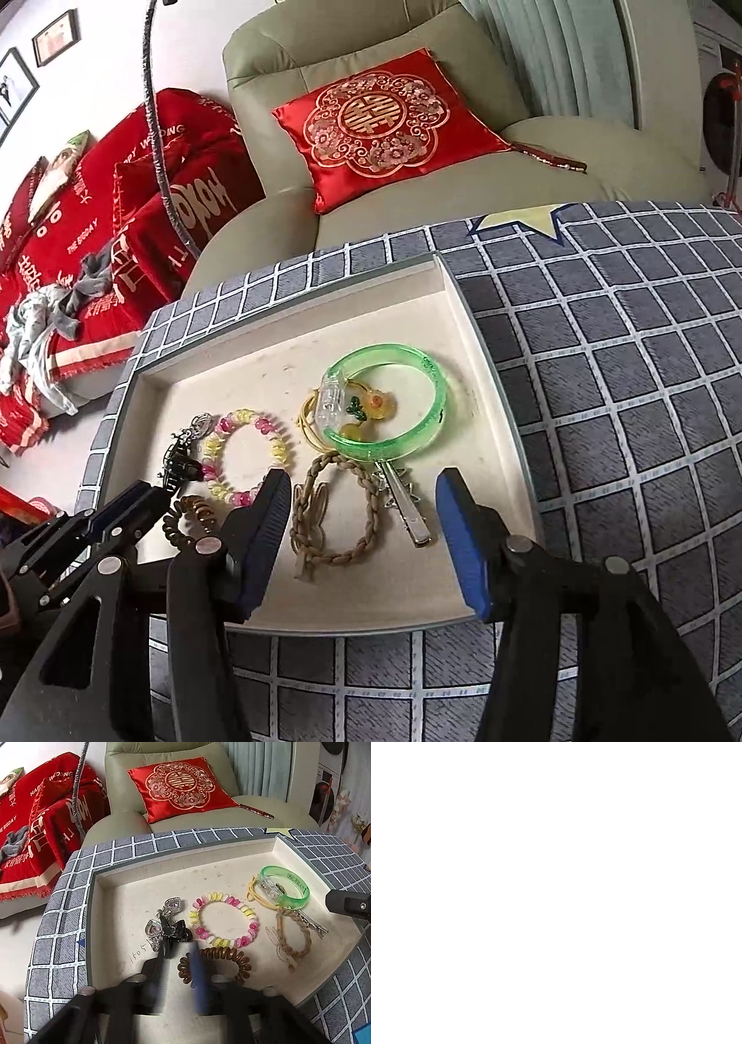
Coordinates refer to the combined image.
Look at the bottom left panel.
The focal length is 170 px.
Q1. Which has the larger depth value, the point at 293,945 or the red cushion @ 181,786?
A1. red cushion @ 181,786

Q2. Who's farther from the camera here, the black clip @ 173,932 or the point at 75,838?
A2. point at 75,838

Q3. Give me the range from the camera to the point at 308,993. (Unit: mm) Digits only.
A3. 110

